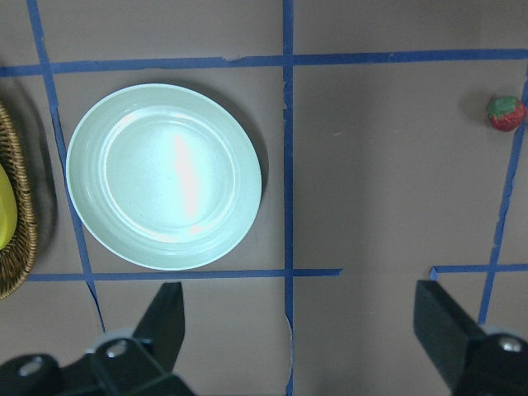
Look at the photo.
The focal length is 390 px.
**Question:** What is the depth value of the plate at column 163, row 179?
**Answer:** 40.8 cm

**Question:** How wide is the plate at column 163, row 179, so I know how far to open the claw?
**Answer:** 19.5 cm

